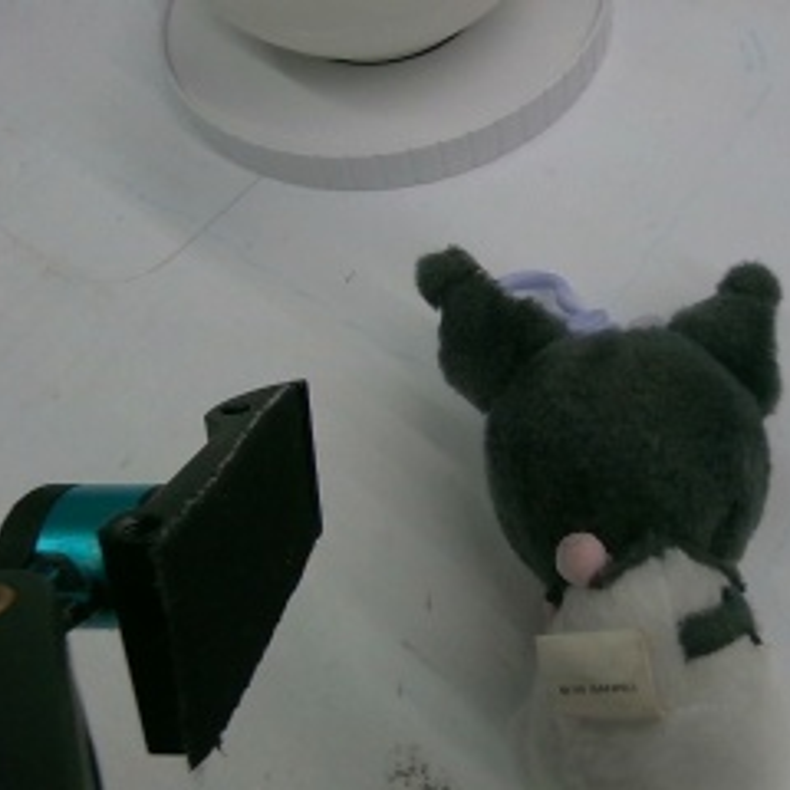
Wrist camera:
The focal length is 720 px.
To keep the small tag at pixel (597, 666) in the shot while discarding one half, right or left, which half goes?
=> left
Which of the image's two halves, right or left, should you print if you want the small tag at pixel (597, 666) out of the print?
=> left
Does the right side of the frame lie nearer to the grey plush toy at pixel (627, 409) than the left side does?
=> yes
